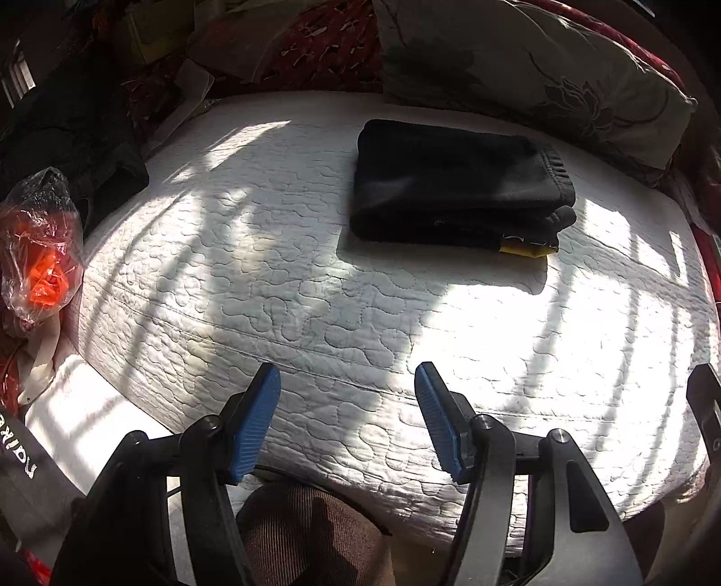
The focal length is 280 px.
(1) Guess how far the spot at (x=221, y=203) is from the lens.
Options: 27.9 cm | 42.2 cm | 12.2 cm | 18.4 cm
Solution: 27.9 cm
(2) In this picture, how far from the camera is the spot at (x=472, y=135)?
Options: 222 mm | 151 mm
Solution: 222 mm
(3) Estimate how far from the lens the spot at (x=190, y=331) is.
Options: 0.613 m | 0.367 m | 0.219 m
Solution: 0.219 m
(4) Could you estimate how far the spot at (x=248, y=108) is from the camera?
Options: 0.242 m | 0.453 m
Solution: 0.453 m
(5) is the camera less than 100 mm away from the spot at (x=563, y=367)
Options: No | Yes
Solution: No
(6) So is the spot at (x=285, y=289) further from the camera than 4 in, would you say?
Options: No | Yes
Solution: Yes
